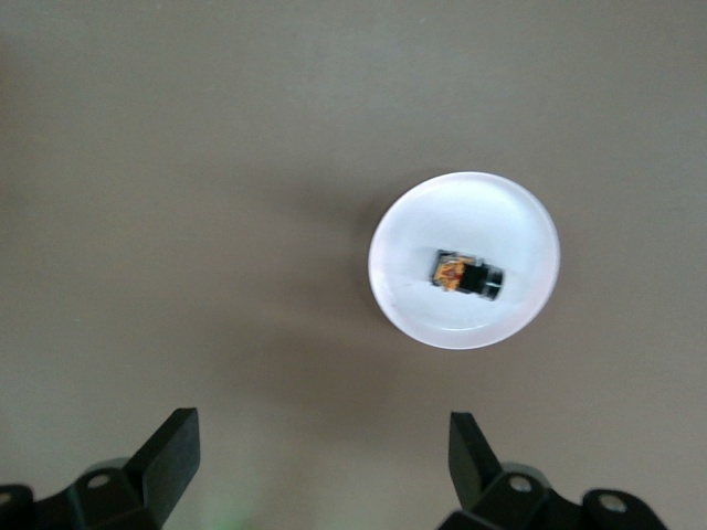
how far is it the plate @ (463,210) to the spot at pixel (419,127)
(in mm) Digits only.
91
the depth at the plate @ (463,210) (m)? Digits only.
0.424
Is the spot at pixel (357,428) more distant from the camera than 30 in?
nope
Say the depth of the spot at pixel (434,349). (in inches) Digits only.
18.8
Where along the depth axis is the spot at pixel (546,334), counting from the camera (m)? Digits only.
0.464
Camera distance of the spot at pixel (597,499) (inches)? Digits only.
3.9
